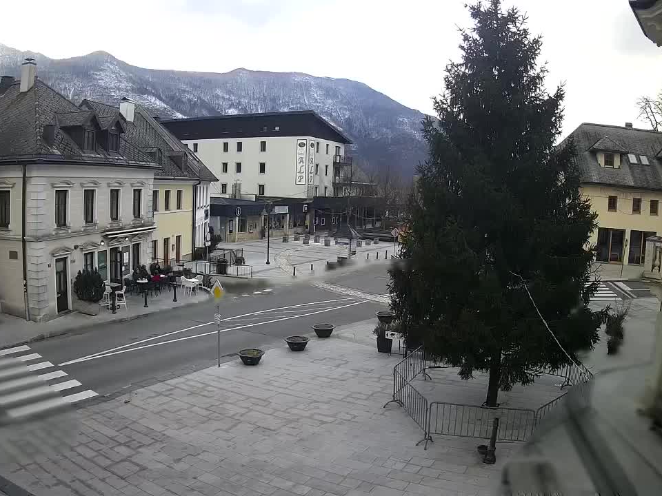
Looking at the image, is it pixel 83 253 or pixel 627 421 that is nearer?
pixel 627 421

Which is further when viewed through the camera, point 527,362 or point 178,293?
point 178,293

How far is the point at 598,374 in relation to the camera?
3.96 metres

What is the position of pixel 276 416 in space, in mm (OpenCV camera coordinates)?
(-1293, 3958, 13005)

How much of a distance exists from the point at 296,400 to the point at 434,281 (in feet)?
17.6

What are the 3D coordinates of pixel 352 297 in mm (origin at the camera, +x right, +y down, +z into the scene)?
(1213, 2801, 31698)

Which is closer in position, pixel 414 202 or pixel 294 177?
pixel 414 202

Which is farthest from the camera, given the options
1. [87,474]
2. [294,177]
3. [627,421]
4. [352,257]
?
[294,177]

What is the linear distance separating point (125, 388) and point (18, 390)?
284 centimetres

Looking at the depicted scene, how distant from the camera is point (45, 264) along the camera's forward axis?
22.2 meters

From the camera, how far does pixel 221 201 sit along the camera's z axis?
5334 centimetres

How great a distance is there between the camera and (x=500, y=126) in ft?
37.3

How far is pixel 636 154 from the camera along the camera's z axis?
22970mm

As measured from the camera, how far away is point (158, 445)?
37.3 ft

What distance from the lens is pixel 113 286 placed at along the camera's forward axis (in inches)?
1040

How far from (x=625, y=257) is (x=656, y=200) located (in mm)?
7307

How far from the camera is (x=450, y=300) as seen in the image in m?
11.1

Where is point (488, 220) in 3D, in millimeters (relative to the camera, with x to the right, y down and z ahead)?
(3062, -531, 11016)

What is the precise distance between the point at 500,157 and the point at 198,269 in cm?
2961

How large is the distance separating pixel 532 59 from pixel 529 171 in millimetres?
2317

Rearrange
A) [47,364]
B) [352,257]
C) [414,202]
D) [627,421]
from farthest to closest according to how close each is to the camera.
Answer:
[352,257], [47,364], [414,202], [627,421]

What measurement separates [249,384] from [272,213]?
149ft

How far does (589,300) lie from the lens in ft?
36.4
